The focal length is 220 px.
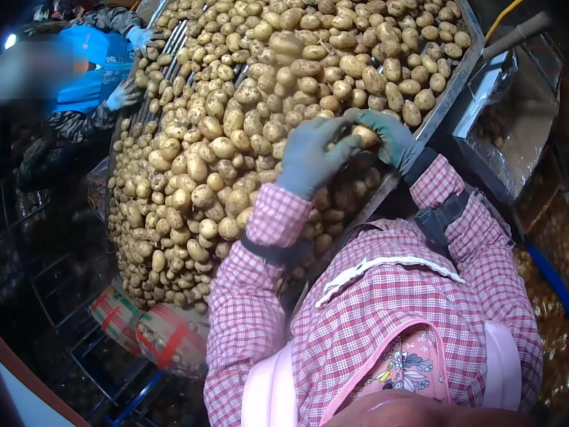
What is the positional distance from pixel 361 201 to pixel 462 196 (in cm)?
24.2

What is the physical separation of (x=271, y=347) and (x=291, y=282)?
1.285 ft

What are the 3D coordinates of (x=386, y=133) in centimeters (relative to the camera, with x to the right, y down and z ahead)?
(16.7, -13.3, 31.5)

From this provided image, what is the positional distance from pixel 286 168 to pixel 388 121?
7.69 inches

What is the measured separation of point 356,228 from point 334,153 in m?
0.207

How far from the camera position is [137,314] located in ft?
3.012

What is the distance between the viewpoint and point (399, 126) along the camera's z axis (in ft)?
1.028

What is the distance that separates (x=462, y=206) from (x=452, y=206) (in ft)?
0.068

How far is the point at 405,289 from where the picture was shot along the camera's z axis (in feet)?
0.557

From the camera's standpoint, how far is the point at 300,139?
0.326 metres

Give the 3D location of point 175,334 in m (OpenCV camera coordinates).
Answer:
(-0.436, 0.473, 0.691)

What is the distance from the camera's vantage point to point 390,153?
0.337m

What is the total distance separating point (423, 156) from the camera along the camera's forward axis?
11.58 inches

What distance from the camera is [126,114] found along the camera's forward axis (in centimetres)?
69.8

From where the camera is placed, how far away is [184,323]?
752 mm

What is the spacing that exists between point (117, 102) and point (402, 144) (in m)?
0.933

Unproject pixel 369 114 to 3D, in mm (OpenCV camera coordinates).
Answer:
(146, -175, 333)

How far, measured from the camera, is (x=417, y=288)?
16.3 centimetres
